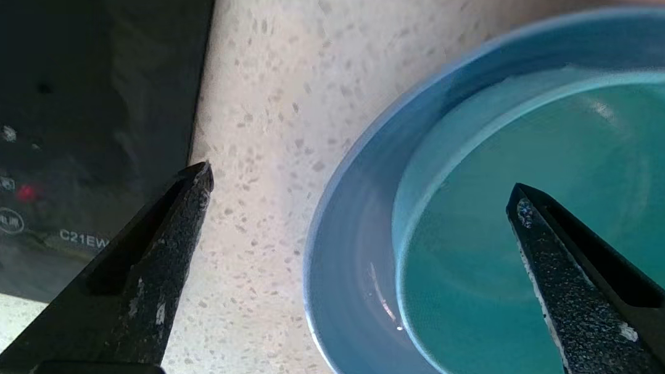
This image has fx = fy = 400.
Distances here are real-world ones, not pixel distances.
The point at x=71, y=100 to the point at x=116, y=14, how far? 0.041 m
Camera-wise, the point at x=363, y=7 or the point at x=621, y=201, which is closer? The point at x=363, y=7
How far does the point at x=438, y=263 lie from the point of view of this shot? 0.187 m
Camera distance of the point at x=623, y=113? 0.160 m
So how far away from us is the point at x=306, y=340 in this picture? 0.233 m
